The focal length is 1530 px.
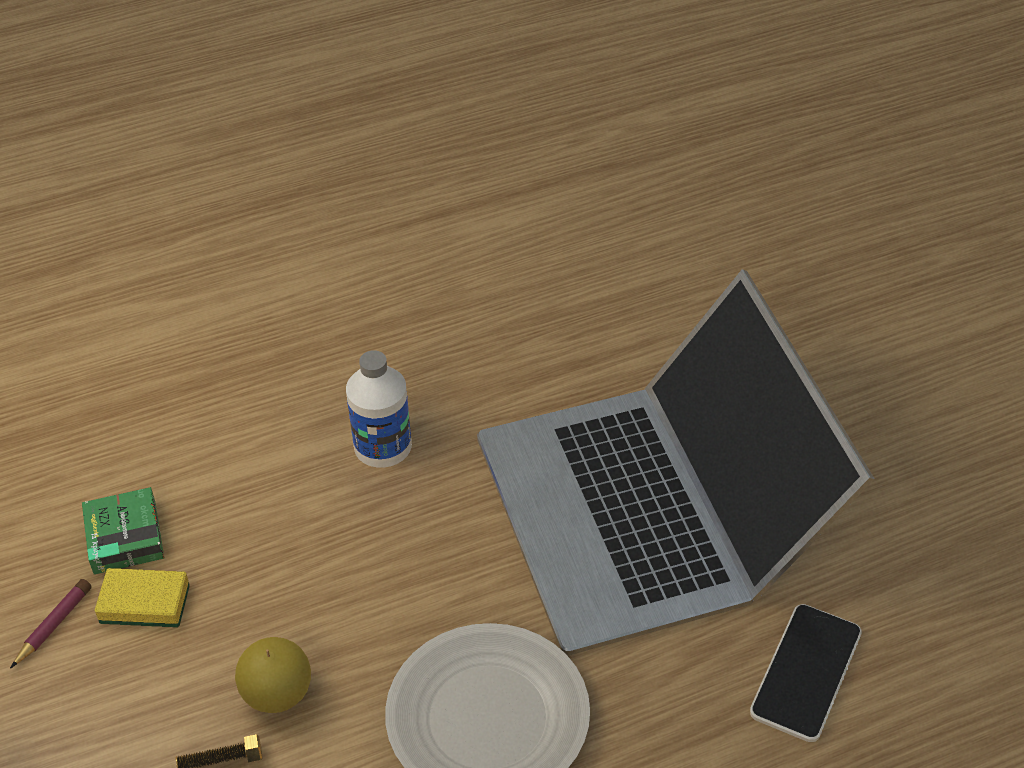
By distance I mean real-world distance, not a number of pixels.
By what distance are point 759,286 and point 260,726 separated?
854mm

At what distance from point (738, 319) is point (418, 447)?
0.400 metres

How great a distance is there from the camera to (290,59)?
2.319 m

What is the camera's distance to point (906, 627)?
1614 millimetres

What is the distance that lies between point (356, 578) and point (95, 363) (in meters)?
0.476

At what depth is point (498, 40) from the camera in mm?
2344

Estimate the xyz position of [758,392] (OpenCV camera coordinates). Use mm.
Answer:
(270, 9, 1677)

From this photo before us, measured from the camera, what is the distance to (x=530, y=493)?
172.8 centimetres

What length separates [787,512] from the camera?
5.277 ft

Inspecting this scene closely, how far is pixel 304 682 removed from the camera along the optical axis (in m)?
1.529

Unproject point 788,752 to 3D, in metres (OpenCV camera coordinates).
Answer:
(0.274, 0.366, 1.517)

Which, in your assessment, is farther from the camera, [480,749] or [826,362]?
[826,362]

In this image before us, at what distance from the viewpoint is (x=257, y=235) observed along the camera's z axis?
204.9cm

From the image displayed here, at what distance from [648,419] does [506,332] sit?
0.231m

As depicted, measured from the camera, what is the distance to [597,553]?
1670 mm

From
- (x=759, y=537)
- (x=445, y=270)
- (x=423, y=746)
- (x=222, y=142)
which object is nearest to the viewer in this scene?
(x=423, y=746)

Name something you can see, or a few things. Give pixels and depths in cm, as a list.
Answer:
- bottle (378, 412): 170.2 cm
- sponge (142, 597): 162.3 cm

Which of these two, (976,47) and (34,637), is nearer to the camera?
(34,637)
